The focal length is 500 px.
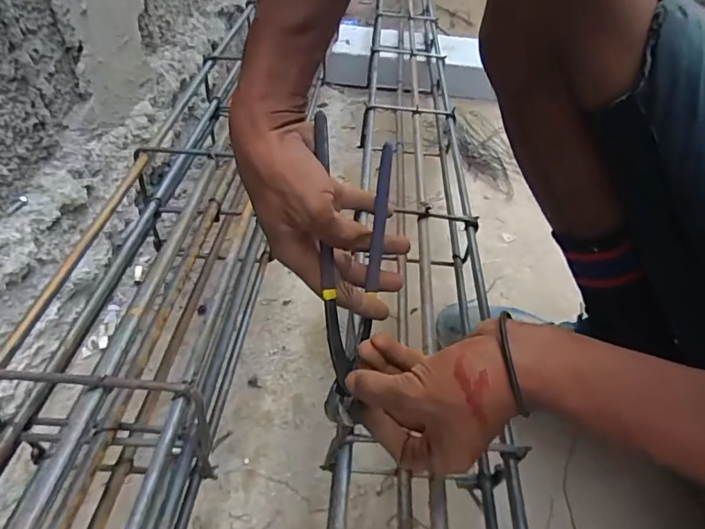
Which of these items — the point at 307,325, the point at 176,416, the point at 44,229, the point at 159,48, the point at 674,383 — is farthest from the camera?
the point at 159,48

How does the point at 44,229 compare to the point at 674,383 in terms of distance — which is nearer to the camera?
the point at 674,383

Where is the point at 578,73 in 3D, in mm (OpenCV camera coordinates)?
(169, -143, 373)

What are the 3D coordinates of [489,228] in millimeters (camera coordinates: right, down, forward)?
(217, -57, 790)

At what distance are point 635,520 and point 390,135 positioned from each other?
30.50 inches

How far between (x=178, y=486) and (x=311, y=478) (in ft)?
0.64

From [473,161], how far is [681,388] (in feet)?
2.31

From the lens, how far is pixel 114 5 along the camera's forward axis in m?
0.60

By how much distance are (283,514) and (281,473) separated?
0.128 ft

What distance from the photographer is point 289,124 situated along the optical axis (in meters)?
0.32

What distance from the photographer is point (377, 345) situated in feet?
1.12

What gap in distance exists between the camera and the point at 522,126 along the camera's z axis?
0.41 m

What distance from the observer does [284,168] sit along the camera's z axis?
1.012 feet

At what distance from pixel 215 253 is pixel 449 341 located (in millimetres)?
294

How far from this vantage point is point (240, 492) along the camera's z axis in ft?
1.55

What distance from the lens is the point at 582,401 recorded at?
0.26m

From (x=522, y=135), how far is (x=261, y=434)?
1.256ft

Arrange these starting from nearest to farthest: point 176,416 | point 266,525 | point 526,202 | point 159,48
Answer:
point 176,416, point 266,525, point 159,48, point 526,202

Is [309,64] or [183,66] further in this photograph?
[183,66]

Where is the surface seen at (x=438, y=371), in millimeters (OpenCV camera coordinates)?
(50, 61, 286)

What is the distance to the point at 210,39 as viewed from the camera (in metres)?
0.89

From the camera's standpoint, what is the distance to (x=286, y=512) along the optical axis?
1.517ft
